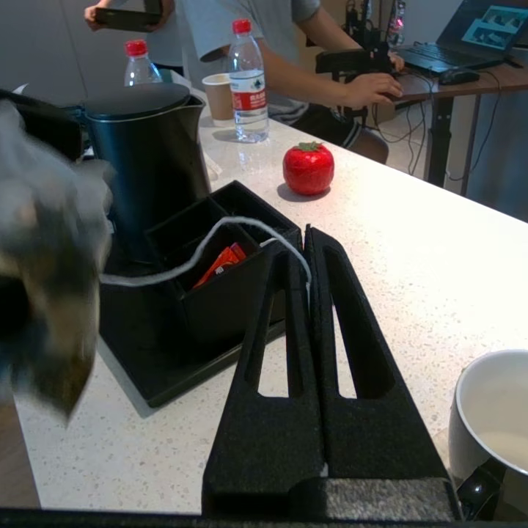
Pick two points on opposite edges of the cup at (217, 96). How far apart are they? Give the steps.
Actual size ≈ 9.6 cm
Opposite edges: (215, 74), (220, 120)
Apparent size = √((220 - 215)² + (120 - 74)²) = 46 px
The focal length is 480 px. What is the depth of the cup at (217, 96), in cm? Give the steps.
Depth = focal length × actual size / apparent size = 480 × 9.6 / 46 = 100.2 cm
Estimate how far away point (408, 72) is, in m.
1.381
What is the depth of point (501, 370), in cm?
29.3
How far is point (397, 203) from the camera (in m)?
0.656
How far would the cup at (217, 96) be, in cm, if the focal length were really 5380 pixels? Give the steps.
Depth = focal length × actual size / apparent size = 5380 × 9.6 / 46 = 1122.8 cm
